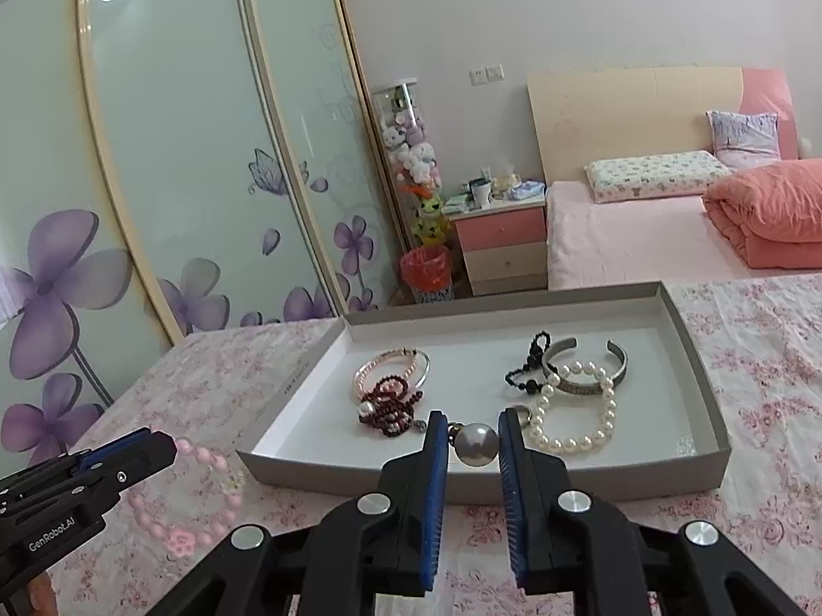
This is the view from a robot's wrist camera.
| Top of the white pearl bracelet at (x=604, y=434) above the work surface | 2.0 centimeters. |
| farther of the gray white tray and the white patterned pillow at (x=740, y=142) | The white patterned pillow. |
